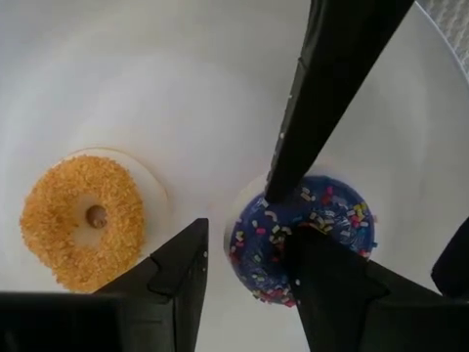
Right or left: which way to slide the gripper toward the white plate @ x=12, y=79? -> left
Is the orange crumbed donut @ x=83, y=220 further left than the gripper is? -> yes
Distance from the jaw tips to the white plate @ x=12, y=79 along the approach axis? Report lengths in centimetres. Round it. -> 2 centimetres
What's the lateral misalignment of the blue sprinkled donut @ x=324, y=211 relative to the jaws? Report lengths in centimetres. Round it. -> 2 centimetres right
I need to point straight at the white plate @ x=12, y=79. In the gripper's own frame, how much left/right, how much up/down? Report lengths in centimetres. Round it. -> 8 centimetres left, 5 centimetres up
